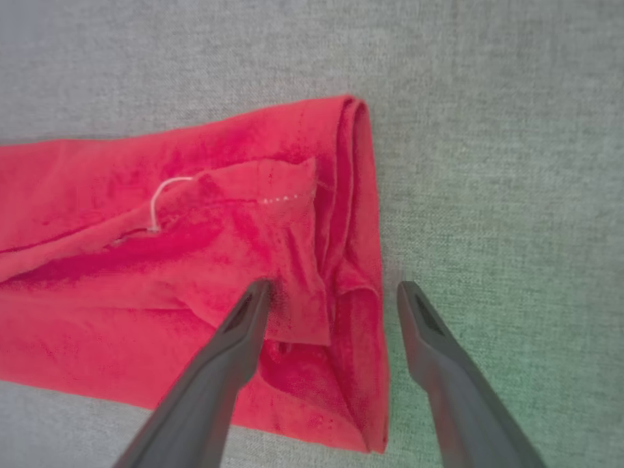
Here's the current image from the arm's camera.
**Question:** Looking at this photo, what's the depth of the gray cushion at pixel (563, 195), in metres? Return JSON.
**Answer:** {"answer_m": 0.092}

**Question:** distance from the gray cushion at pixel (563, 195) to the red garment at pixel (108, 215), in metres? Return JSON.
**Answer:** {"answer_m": 0.161}

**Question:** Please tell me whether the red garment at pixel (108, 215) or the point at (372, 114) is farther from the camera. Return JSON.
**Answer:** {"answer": "red garment at pixel (108, 215)"}

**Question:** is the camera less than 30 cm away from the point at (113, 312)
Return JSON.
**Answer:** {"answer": true}

